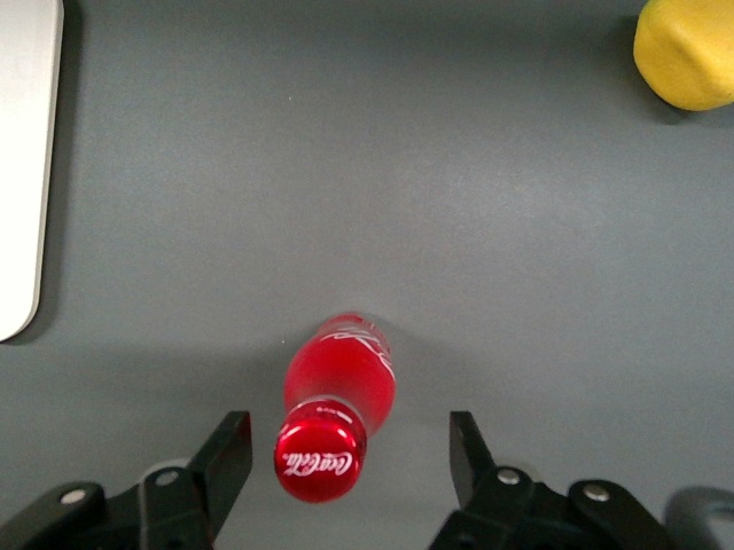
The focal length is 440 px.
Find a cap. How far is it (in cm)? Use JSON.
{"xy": [322, 440], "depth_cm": 13.6}
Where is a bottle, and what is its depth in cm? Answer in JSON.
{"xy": [340, 378], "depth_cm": 16.4}
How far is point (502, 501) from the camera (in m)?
0.09
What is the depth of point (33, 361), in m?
0.31
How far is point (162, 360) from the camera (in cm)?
30.9
